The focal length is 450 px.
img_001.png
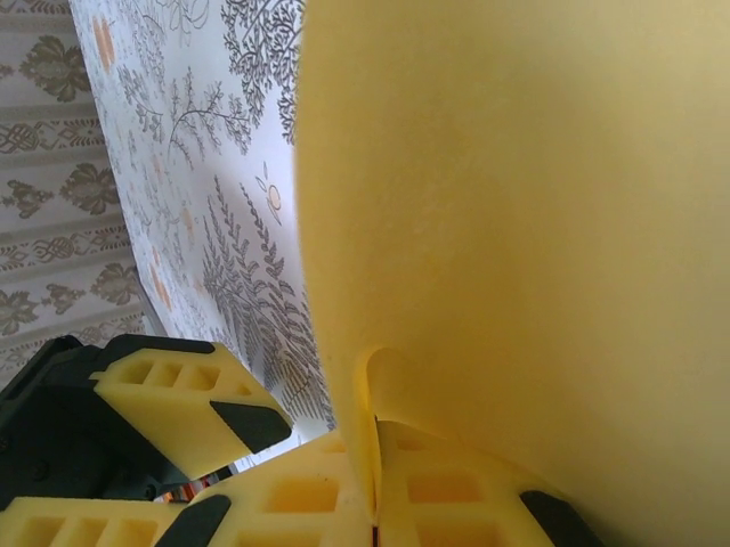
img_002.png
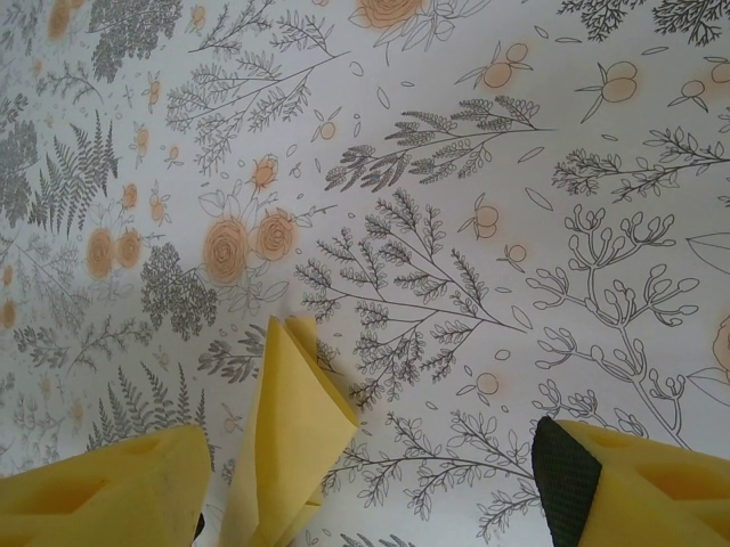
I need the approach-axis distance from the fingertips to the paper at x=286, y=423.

approx. 10.1 centimeters

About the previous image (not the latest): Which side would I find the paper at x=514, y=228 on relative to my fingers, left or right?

right

